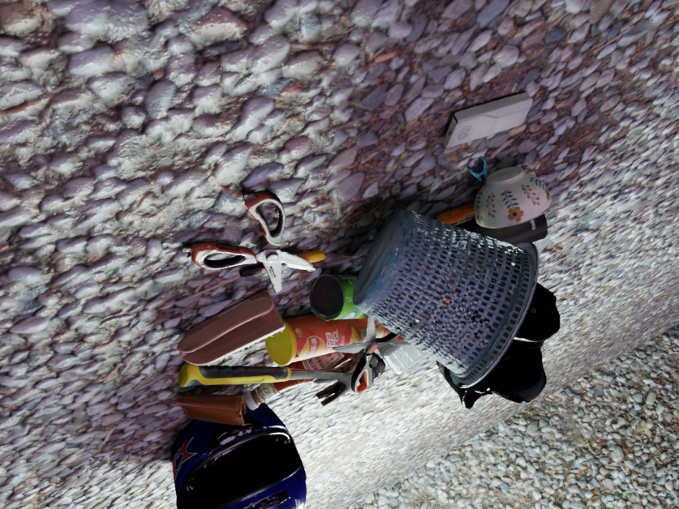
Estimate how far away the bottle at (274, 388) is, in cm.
129.5
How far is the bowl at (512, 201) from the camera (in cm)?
109.0
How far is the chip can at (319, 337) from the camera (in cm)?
120.0
